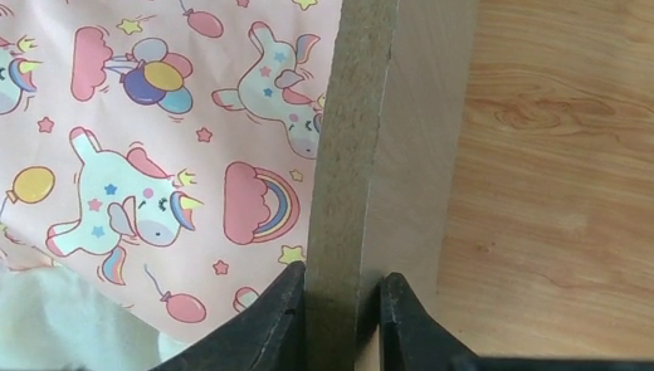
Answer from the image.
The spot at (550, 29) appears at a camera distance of 15.3 inches.
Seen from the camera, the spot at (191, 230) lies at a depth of 9.2 inches.
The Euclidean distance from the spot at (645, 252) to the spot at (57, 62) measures 14.6 inches.
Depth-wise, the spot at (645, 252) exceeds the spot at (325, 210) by 9.5 inches.
